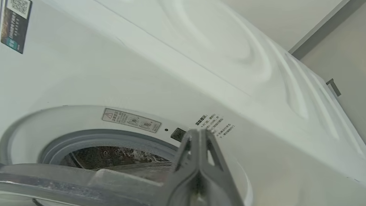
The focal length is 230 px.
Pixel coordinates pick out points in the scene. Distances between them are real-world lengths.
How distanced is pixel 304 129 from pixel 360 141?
0.271 metres

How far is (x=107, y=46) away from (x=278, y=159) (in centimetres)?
24.2

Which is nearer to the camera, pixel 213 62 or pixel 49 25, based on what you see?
pixel 49 25

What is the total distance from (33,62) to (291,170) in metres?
0.323

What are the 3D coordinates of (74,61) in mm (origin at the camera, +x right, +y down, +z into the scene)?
(-98, -37, 221)

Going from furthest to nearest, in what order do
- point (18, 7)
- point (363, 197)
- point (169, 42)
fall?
point (363, 197) > point (169, 42) > point (18, 7)

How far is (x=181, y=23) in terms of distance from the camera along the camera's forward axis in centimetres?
30.6

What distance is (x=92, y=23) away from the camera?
0.202m

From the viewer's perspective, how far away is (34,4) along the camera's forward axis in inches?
7.62

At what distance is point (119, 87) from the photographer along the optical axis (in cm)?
23.9

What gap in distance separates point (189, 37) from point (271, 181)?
22.7cm

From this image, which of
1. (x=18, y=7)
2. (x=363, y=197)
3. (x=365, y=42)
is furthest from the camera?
(x=365, y=42)

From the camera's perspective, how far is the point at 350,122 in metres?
0.546

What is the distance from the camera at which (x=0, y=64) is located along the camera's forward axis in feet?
0.756

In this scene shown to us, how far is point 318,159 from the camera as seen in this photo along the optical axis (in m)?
0.292

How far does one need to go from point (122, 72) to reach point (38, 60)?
0.253 feet

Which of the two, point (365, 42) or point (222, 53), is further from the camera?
point (365, 42)

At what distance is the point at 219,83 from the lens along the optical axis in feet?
0.882

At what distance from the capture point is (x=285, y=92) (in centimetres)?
38.4

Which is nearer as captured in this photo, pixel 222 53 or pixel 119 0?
pixel 119 0

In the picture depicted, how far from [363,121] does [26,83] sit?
664mm

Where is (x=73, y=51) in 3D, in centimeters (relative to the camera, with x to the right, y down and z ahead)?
(-9.7, -4.5, 21.6)

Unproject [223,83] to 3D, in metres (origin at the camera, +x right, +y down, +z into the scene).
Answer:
(0.047, -0.023, 0.274)
